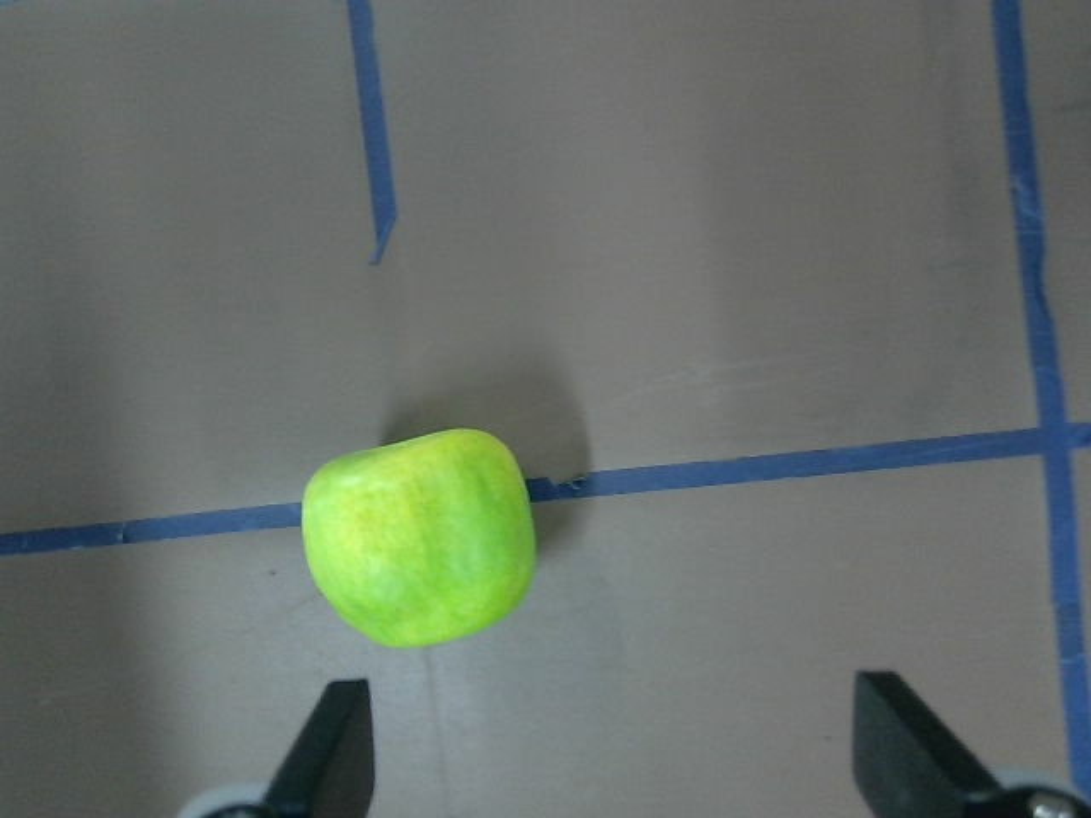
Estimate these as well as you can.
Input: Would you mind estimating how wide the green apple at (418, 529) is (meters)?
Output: 0.077 meters.
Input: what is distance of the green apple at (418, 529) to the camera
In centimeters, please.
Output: 25.6 centimeters.
